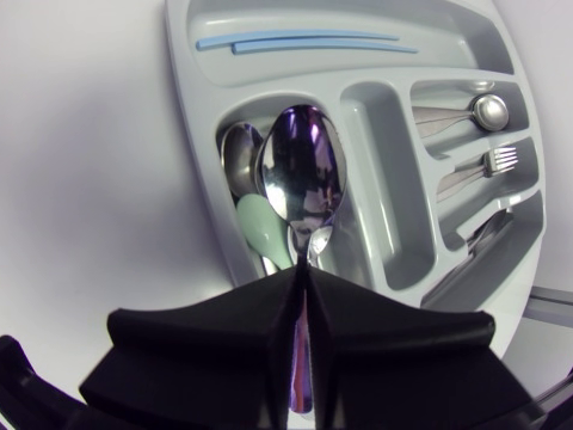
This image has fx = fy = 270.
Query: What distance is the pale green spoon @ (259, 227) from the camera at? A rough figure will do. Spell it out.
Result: one hundred forty-two millimetres
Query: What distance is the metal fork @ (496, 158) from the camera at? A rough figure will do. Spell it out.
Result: two hundred thirty-eight millimetres
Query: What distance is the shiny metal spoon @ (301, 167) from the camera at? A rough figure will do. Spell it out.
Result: one hundred eight millimetres
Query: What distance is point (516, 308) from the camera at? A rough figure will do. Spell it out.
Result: three hundred sixteen millimetres
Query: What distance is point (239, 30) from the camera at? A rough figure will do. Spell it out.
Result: one hundred forty-seven millimetres
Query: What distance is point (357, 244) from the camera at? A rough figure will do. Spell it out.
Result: one hundred forty-five millimetres
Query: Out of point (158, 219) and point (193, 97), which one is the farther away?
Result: point (158, 219)
